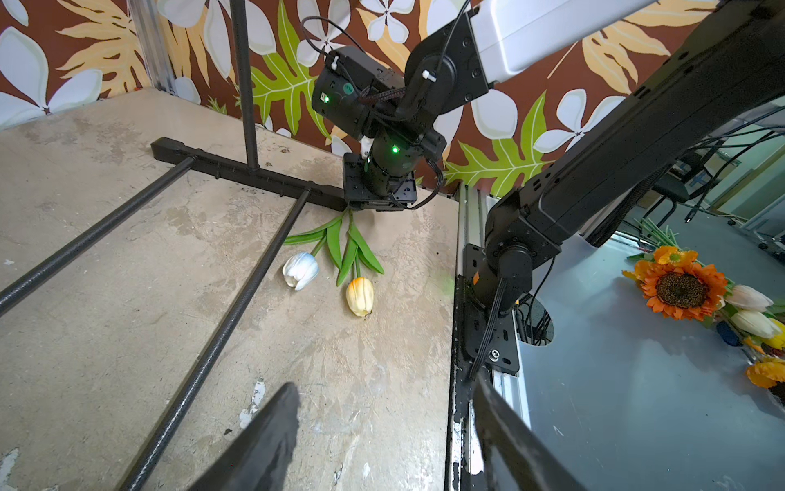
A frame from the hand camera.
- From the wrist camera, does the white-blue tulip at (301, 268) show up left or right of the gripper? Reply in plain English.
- Going by the photo, left.
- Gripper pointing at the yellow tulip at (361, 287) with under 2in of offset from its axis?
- no
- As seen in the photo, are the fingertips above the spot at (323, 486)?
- Yes.
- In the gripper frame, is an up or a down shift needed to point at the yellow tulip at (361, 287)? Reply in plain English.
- The gripper should go down.
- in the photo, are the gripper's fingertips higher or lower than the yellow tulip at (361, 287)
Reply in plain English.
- The gripper's fingertips are lower in the photo.
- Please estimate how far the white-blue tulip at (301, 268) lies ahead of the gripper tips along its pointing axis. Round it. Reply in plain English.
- Close to 9in.
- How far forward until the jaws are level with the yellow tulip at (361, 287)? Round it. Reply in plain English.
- About 8in, forward only.
